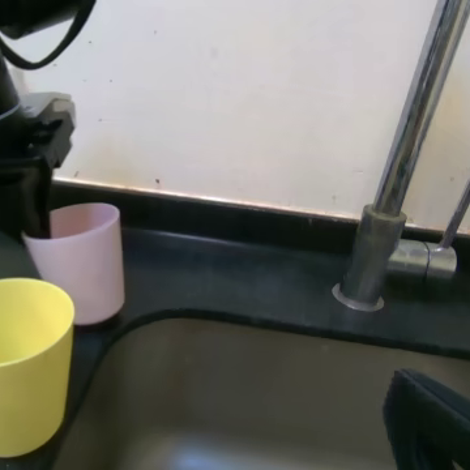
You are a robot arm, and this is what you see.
<question>If a scanner read this picture from top to bottom, which of the yellow cup at x=0, y=325 or the faucet at x=384, y=253 would get scanned last?</question>
<answer>the yellow cup</answer>
<question>To push the faucet at x=384, y=253 toward the pink cup at x=76, y=256, should I put my hand on the left or right side of the faucet at x=384, y=253, as seen from the camera?</question>
<answer>right</answer>
<question>Would 'it's to the right of the yellow cup at x=0, y=325' be a correct hint for locating the faucet at x=384, y=253 in this photo?</question>
<answer>yes</answer>
